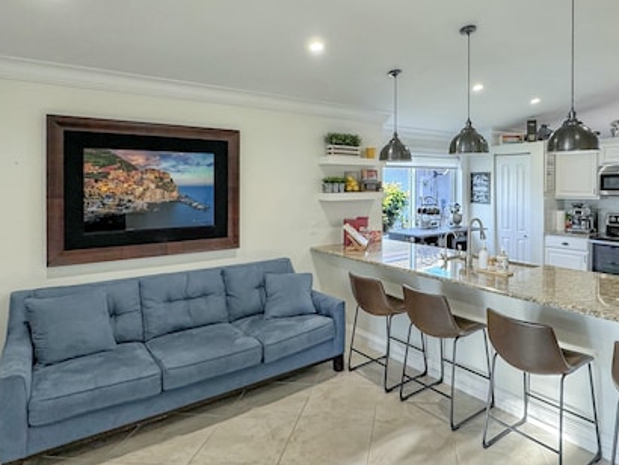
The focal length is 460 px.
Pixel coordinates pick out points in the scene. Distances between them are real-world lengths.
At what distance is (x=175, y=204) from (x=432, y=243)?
3.65 m

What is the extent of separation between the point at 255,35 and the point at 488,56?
202 centimetres

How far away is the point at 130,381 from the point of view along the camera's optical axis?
113 inches

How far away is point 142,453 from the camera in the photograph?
2.83m

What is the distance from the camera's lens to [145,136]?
391 centimetres

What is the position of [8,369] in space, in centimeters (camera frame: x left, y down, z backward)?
(162, 75, -267)

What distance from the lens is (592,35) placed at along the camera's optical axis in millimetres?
3633

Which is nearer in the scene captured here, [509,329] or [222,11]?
[509,329]

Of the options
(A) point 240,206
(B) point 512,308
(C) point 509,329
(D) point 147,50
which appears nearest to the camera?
(C) point 509,329

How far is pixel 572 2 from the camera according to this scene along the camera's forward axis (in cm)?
312

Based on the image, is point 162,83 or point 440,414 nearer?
point 440,414

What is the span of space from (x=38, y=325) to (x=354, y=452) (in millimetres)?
2181

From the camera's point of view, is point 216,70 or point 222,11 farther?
point 216,70

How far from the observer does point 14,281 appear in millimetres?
3508

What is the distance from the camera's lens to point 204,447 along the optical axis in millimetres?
2848

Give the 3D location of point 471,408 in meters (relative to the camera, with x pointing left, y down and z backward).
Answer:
(-1.16, 1.25, -3.07)

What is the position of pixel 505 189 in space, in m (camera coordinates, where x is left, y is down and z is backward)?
(-2.82, -0.61, -6.36)

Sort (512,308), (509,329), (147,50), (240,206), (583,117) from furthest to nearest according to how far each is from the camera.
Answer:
(583,117) → (240,206) → (147,50) → (512,308) → (509,329)

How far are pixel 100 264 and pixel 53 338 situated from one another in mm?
789

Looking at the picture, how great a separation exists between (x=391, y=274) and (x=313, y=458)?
1.91 m

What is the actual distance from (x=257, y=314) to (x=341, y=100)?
2316mm

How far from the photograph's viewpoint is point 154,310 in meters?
3.64

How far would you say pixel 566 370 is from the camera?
2142 millimetres
